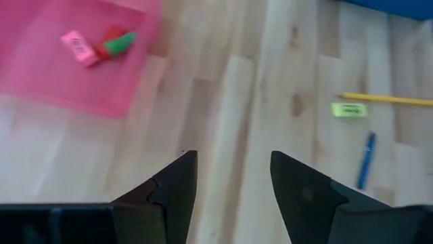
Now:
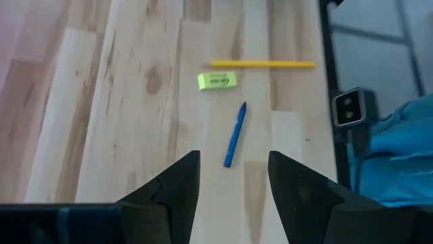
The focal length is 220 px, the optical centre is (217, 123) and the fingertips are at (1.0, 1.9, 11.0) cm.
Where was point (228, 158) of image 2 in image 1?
[360, 181]
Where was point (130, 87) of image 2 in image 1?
[279, 108]
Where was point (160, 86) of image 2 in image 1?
[302, 110]
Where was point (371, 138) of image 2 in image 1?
out of view
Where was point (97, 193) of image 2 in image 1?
[256, 194]
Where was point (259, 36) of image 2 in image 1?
[383, 73]
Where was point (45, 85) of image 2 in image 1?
[217, 100]
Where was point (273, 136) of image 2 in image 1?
[397, 167]
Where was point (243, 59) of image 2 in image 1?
[370, 93]
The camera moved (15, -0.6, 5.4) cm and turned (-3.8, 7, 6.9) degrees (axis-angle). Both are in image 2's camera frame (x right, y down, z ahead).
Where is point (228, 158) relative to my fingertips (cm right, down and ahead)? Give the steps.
Same point in image 1: (360, 181)
Lens distortion: small
With the camera's turn undone = (360, 181) rotated by (3.8, -7, -6.9) degrees = (328, 148)
Parallax in x = 328 - 228 = 100 px
Pixels from centre = 328 - 217 = 111 px
Depth = (focal length · move right - pixels from centre · move ahead) / parallax = (220 · 15 - 111 · 5.4) / 100 = (3300 - 599.4) / 100 = 2700.6 / 100 = 27.0 cm
Right of the camera = (x - centre x) · depth / focal length = (228 - 217) · 27.0 / 220 = 1.4 cm
Down from the camera = (y - centre y) · depth / focal length = (158 - 123) · 27.0 / 220 = 4.3 cm
From the fingertips = (right, down, depth) - fingertips = (1.4, 4.3, 27.0) - (1.0, 1.9, 11.0) = (0.4, 2.4, 16.0) cm
Between the fingers? no
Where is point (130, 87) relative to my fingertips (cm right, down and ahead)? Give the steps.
Same point in image 1: (279, 108)
Lens distortion: small
With the camera's turn undone = (279, 108) rotated by (3.8, -7, -6.9) degrees = (248, 88)
Parallax in x = 248 - 130 = 118 px
Pixels from centre = 248 - 217 = 31 px
Depth = (focal length · move right - pixels from centre · move ahead) / parallax = (220 · 15 - 31 · 5.4) / 118 = (3300 - 167.4) / 118 = 3132.6 / 118 = 26.5 cm
Right of the camera ≈ -10.6 cm
Down from the camera ≈ -4.5 cm
From the fingertips = (right, down, depth) - fingertips = (-10.6, -4.5, 26.5) - (1.0, 1.9, 11.0) = (-11.6, -6.4, 15.5) cm
Between the fingers? no
